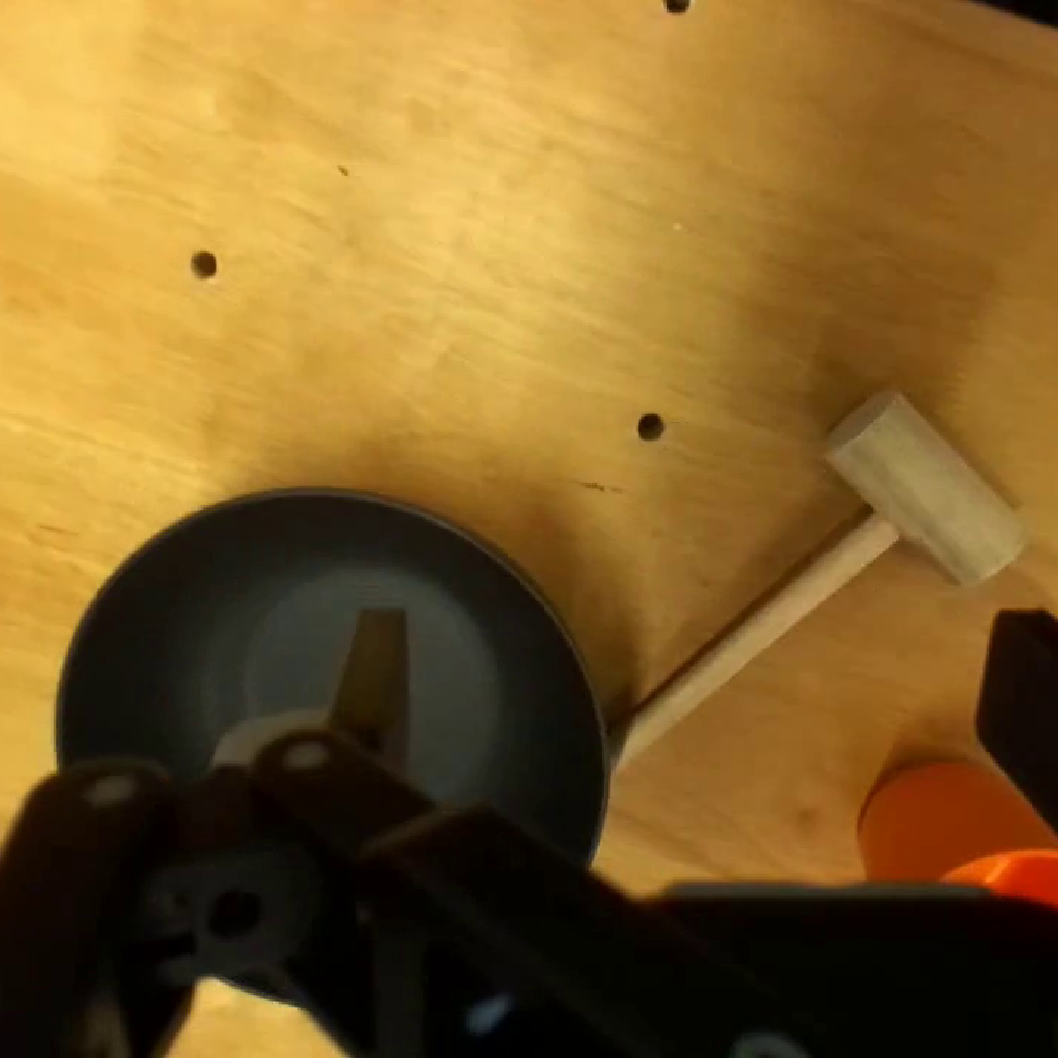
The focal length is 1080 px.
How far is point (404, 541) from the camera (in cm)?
35.9
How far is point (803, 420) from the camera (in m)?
0.356
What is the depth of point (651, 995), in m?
0.073
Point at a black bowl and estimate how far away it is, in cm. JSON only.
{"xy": [469, 698], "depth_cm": 38.8}
